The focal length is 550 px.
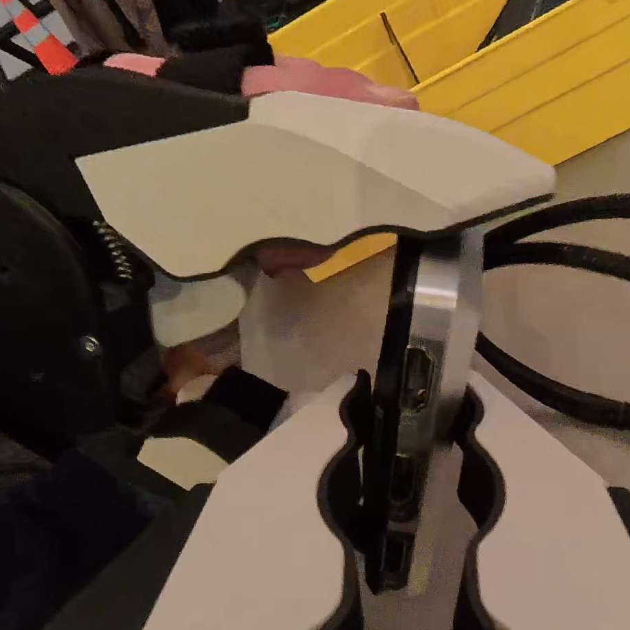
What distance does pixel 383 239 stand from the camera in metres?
0.43

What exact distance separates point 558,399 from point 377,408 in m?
0.19

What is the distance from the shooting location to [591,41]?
34.8 centimetres

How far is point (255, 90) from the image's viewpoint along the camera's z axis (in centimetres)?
13.0

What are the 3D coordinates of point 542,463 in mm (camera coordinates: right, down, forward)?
(41, 27, 90)

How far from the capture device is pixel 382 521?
117 mm

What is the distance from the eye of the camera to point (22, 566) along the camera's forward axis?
0.31m

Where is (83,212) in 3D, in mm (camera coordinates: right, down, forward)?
(-47, -19, 135)

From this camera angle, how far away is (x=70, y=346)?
15.3 cm

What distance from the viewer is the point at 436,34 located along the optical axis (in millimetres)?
532

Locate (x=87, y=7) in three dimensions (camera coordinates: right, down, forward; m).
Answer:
(-0.656, -0.885, 2.073)

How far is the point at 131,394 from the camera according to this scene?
6.32 inches

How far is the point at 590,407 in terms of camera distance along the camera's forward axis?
9.99 inches
